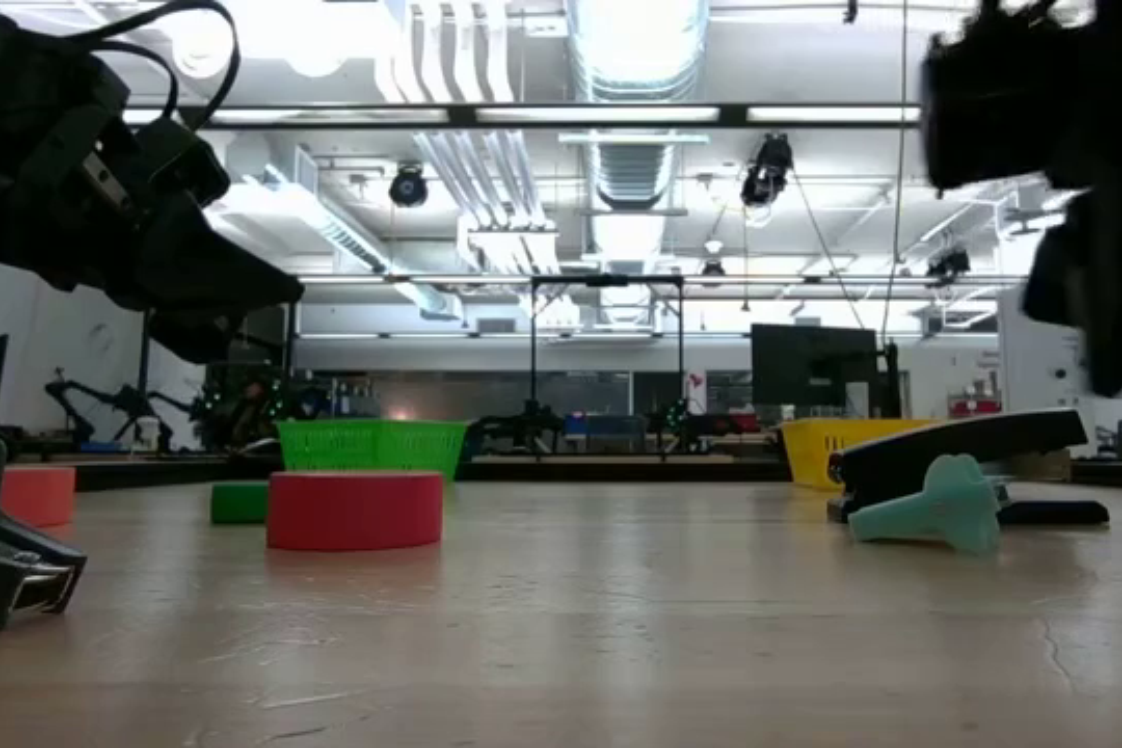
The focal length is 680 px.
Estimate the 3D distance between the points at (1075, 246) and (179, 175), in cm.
47.0
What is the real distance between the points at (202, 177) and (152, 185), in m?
0.033
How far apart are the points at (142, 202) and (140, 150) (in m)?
0.033
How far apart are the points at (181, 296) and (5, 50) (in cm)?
17.3
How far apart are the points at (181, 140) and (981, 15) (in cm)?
42.1
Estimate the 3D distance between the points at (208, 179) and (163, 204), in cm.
7.2
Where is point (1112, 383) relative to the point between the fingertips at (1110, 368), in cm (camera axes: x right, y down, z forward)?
0.7, 0.4, 0.9
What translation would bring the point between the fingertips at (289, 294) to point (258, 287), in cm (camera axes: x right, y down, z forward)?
-1.3, -0.2, -1.0
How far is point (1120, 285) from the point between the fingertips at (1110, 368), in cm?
2.6
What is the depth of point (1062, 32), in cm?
23.5
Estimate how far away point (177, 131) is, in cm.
40.7
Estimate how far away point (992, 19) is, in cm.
22.9
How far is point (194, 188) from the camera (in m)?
0.430
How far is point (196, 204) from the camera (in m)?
0.439
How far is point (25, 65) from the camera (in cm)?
38.5
